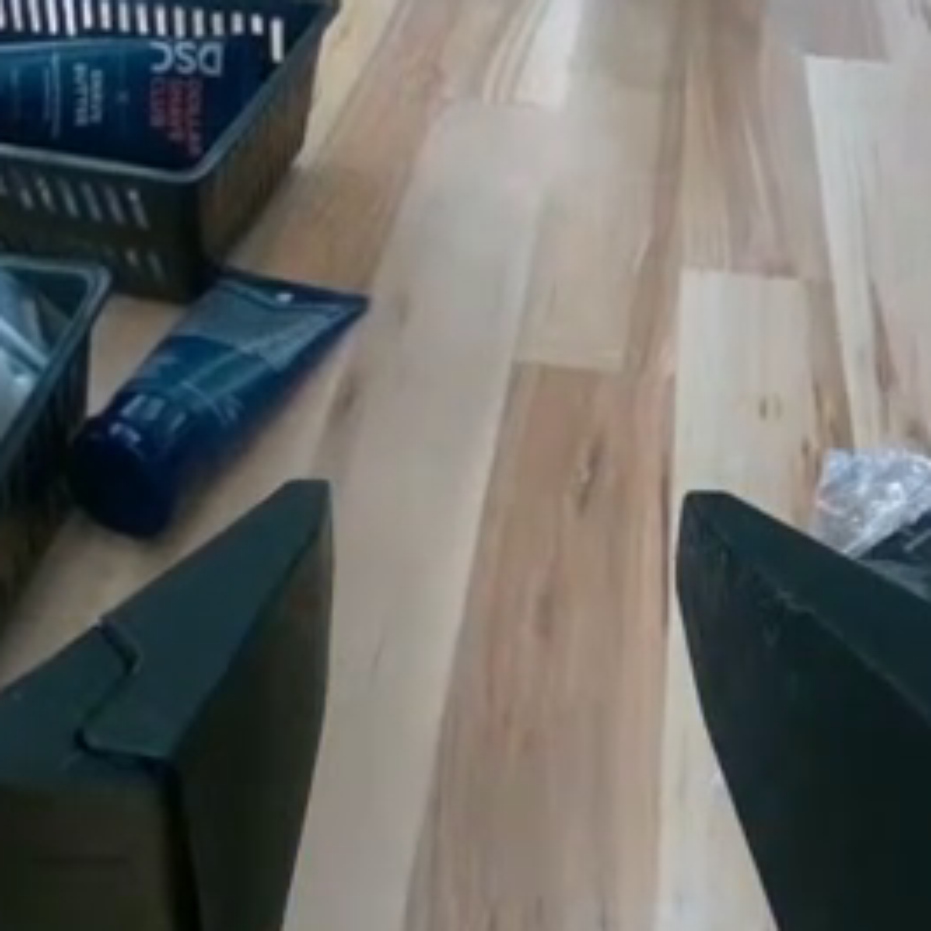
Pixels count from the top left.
Operator: Verify: width of the glossy dark blue tube located at (250, 337) > 20 mm? Return a boolean.
Robot: True
Operator: the blue packet located at (127, 103) vs the glossy dark blue tube located at (250, 337), which is further away
Robot: The blue packet.
